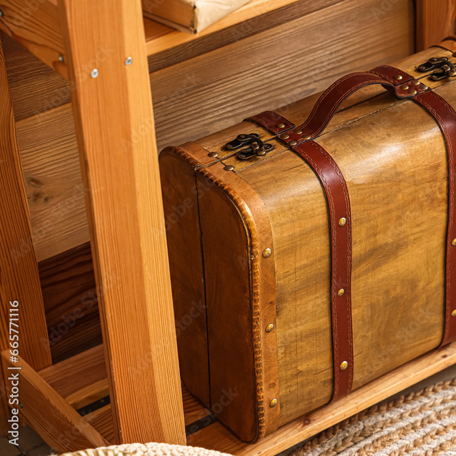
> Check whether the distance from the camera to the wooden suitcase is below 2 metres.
yes
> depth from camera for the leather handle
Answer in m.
1.48 metres
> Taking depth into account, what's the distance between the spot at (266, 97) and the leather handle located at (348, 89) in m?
0.28 metres
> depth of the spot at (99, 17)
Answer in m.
1.26 metres
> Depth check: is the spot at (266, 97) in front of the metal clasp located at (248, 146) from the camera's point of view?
no
